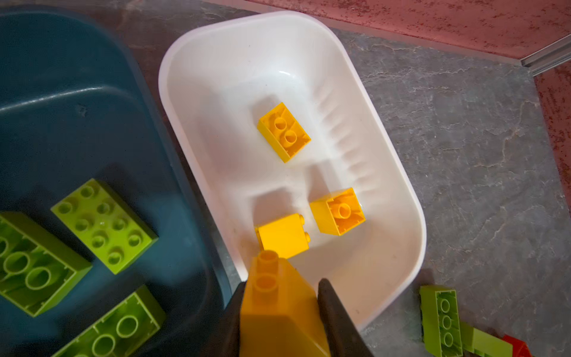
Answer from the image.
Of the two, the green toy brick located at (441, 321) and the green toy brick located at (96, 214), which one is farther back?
the green toy brick located at (441, 321)
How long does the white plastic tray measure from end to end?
9.6 inches
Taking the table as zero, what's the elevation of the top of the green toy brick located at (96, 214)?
1.0 inches
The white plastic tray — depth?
7.8 inches
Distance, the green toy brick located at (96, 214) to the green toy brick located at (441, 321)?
13.7 inches
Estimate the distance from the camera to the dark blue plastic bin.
6.8 inches
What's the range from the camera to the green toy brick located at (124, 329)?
5.7 inches
